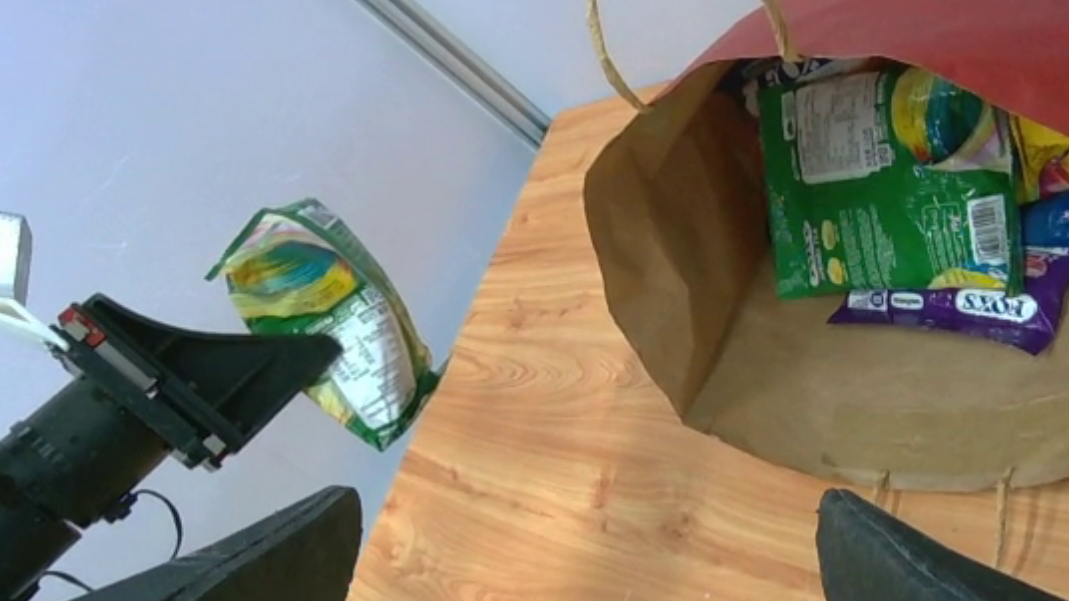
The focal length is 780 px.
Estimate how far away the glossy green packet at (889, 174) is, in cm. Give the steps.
Actual size ~ 12.4 cm
Endpoints: (880, 67), (899, 288)
Apparent size = sqrt((899 - 880)**2 + (288 - 67)**2) = 222 px
Depth = focal length * actual size / apparent size = 780 * 12.4 / 222 = 43.6 cm
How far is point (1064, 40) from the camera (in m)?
0.263
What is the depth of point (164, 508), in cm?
74.2
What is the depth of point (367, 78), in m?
0.829
